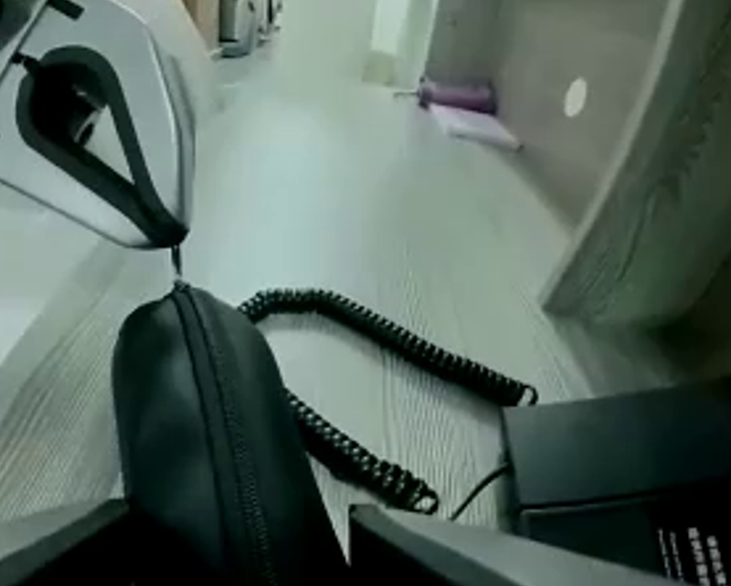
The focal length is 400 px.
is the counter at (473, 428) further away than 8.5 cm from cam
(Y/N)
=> Y.
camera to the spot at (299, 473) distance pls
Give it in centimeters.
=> 10.5 cm.
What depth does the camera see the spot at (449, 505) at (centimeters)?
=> 16.5 cm.
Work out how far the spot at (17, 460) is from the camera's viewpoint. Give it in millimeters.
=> 118 mm.
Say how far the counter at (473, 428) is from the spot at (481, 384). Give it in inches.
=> 1.0 in.
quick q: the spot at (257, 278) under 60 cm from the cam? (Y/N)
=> Y.
